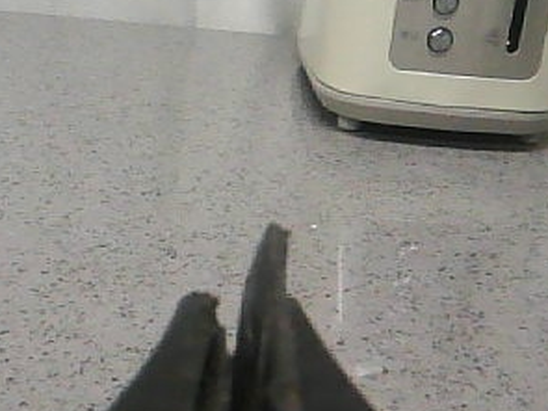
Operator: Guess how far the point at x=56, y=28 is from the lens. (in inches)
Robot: About 28.2 inches.
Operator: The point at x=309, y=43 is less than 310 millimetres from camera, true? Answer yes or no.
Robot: No.
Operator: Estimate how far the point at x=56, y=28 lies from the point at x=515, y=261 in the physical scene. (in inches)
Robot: About 17.9 inches.
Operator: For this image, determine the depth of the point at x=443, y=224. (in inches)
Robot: About 16.7 inches.
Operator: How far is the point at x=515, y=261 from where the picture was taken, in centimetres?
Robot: About 39.4 centimetres.
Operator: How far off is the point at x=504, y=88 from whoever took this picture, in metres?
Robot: About 0.509 metres.
